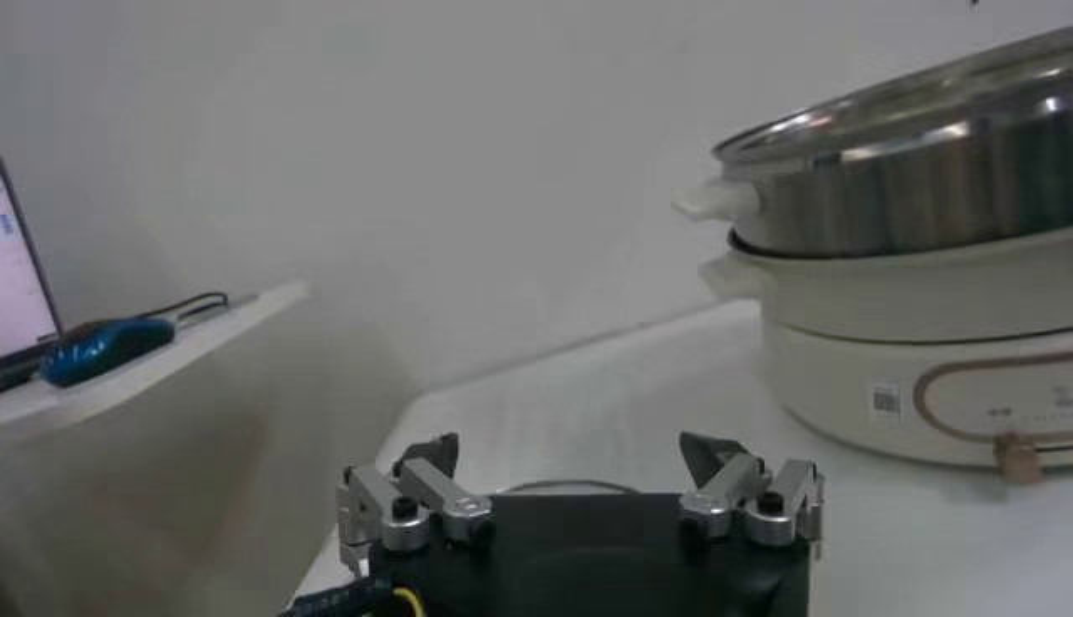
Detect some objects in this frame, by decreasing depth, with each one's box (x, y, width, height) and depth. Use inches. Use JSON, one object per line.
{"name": "laptop", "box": [0, 159, 60, 230], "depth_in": 24.9}
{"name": "blue computer mouse", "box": [40, 317, 134, 70], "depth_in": 16.3}
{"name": "white electric cooker", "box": [676, 29, 397, 452], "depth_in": 11.7}
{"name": "stainless steel steamer pot", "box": [679, 29, 394, 229], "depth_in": 10.4}

